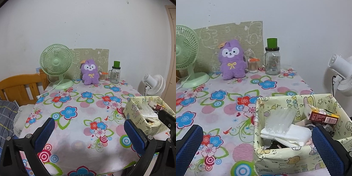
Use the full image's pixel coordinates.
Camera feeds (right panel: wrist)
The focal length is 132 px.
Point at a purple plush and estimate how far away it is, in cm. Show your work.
Location: (232, 60)
Endpoints: (219, 61), (244, 58)
Size in pixels = √((244 − 219)² + (61 − 58)²) = 25 px
True size ≈ 13.3 cm
Depth = focal length × true size / size in pixels = 132 × 13.3 / 25 = 70.2 cm
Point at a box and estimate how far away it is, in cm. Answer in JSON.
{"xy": [300, 162], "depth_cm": 18.8}
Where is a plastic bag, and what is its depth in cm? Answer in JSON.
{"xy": [280, 121], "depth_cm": 24.6}
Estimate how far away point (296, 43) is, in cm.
75.6
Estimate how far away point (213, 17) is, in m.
0.64
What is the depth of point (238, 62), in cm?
65.8
